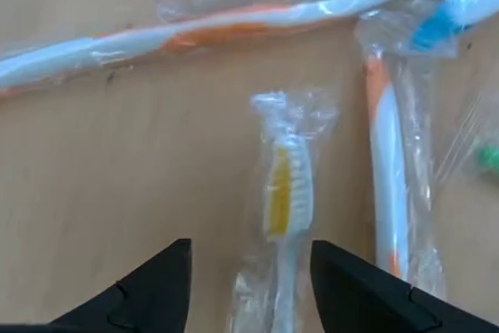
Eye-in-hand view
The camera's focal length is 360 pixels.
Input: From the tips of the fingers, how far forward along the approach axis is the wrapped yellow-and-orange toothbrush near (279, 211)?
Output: 0.009 meters.
